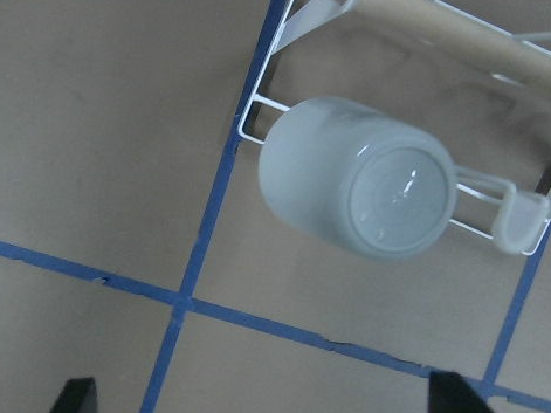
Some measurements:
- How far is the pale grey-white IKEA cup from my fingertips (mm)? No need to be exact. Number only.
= 94
